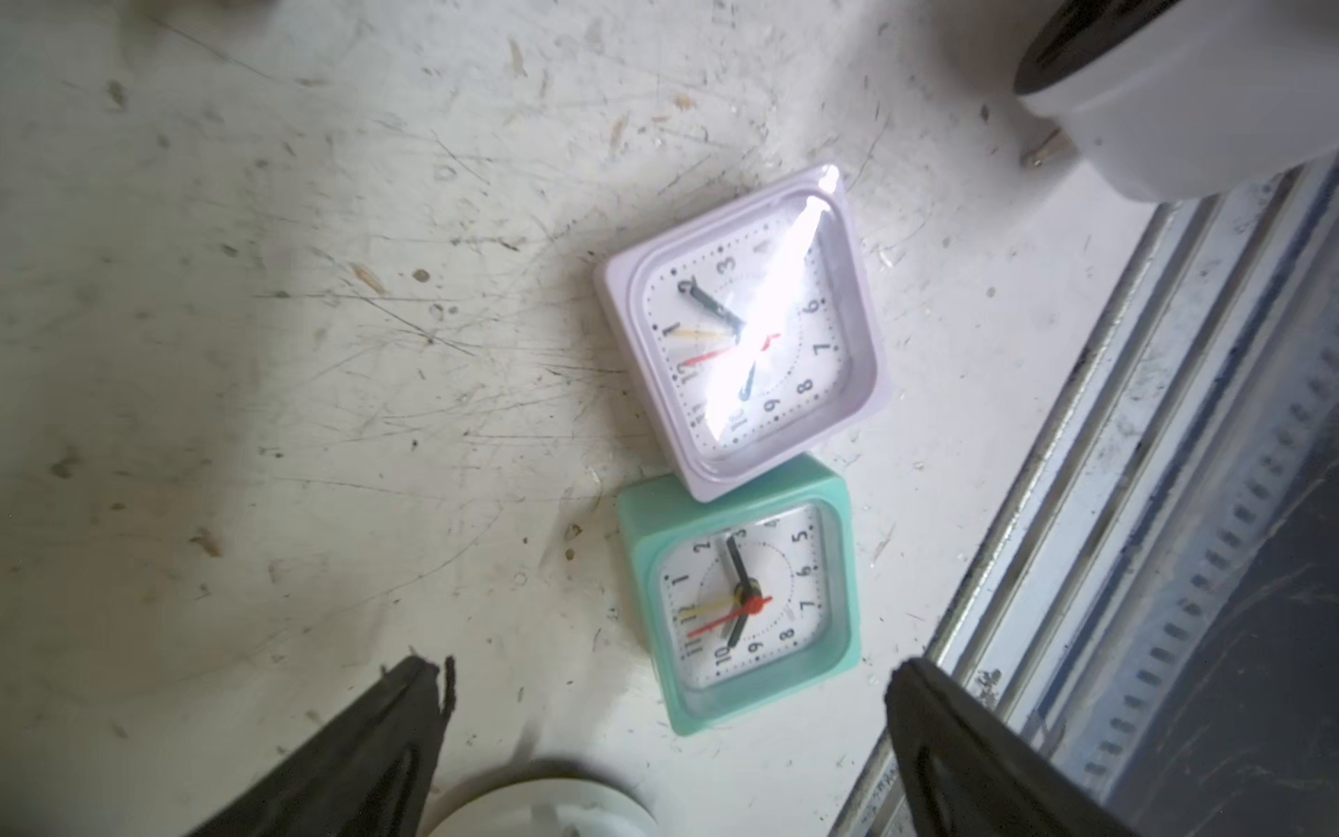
Prompt: If the fingers spread to 100 millimetres, is the lilac square clock located at (736, 303) too wide for them?
a) No b) Yes
Response: a) No

Prompt: Does the mint clock located at (741, 568) measure under 100 millimetres across?
a) No b) Yes
Response: b) Yes

Prompt: i want the lilac square clock located at (736, 303) where the mint clock located at (741, 568) is. how far left/right, up/down and forward/back in camera terms?
a) right 4 millimetres, down 66 millimetres, forward 14 millimetres b) right 4 millimetres, up 66 millimetres, forward 14 millimetres
Response: a) right 4 millimetres, down 66 millimetres, forward 14 millimetres

